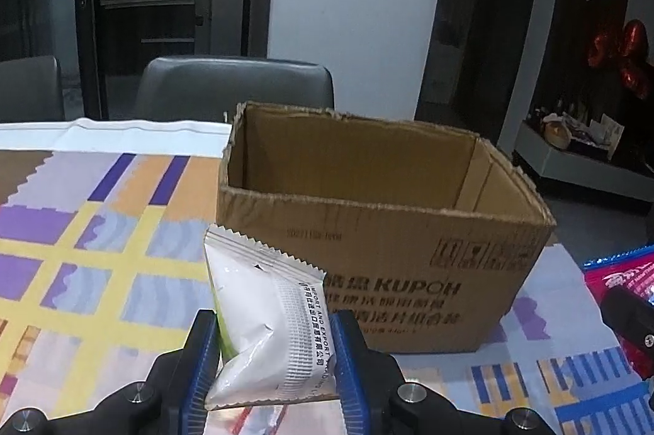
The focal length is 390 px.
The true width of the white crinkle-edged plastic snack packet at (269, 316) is 3 cm.
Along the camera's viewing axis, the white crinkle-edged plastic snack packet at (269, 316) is 10 cm out.
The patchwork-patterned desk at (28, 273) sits 34 cm from the camera.
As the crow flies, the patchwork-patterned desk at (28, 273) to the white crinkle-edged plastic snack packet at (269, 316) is 35 cm.
